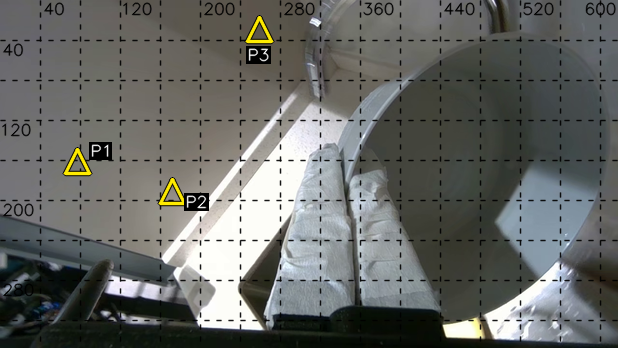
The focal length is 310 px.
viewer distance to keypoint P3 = 57 cm
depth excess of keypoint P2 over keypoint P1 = 12 cm
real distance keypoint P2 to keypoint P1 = 16 cm
